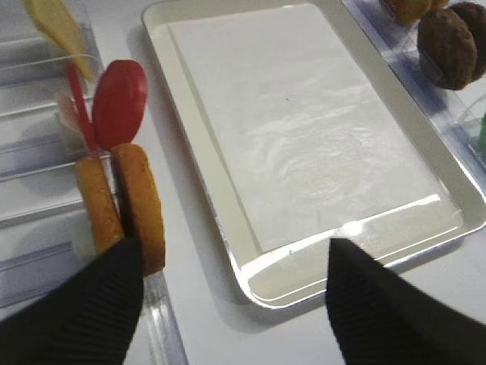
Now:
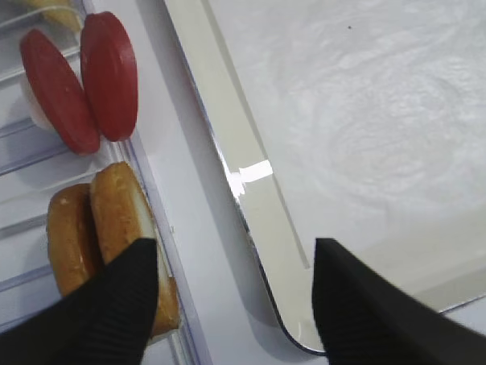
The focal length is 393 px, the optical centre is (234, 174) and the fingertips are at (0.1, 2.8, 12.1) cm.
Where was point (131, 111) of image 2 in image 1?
[137, 123]
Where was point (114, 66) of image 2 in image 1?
[130, 92]
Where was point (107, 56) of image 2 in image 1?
[126, 86]
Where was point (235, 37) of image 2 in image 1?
[207, 96]
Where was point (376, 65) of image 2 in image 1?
[305, 123]
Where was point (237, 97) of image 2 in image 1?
[208, 132]
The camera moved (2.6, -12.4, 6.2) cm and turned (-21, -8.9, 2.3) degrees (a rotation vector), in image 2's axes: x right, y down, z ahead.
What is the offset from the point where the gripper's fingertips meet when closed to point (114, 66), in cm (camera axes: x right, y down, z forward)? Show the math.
In image 1: (130, 92)
Lens distortion: small
Without the rotation = (130, 92) rotated by (21, 8.9, -2.3) degrees = (176, -70)
Disparity in y = -70 − 66 = -136 px
Pixels from centre = -70 − 174 = -244 px
Depth = (focal length × move down − pixels from centre × move ahead) / disparity = (393 × (-12.4) − (-244) × 6.2) / (-136) = (-4873.2 − (-1512.8)) / (-136) = -3360.4 / (-136) = 24.7 cm
Right of the camera = (x − centre x) × depth / focal length = (114 − 234) × 24.7 / 393 = -7.5 cm
Down from the camera = (y − centre y) × depth / focal length = (66 − 174) × 24.7 / 393 = -6.8 cm
From the fingertips = (right, down, depth) − fingertips = (-7.5, -6.8, 24.7) − (0.1, 2.8, 12.1) = (-7.6, -9.6, 12.6) cm
Is that point where the fingertips would close? no
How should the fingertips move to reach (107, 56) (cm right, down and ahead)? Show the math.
In image 1: (126, 86)
Lens distortion: small
Without the rotation = (126, 86) rotated by (21, 8.9, -2.3) degrees = (171, -77)
Disparity in y = -77 − 56 = -133 px
Pixels from centre = -77 − 174 = -251 px
Depth = (focal length × move down − pixels from centre × move ahead) / disparity = (393 × (-12.4) − (-251) × 6.2) / (-133) = (-4873.2 − (-1556.2)) / (-133) = -3317 / (-133) = 24.9 cm
Right of the camera = (x − centre x) × depth / focal length = (107 − 234) × 24.9 / 393 = -8.0 cm
Down from the camera = (y − centre y) × depth / focal length = (56 − 174) × 24.9 / 393 = -7.5 cm
From the fingertips = (right, down, depth) − fingertips = (-8.0, -7.5, 24.9) − (0.1, 2.8, 12.1) = (-8.1, -10.3, 12.8) cm
Is that point where the fingertips would close? no
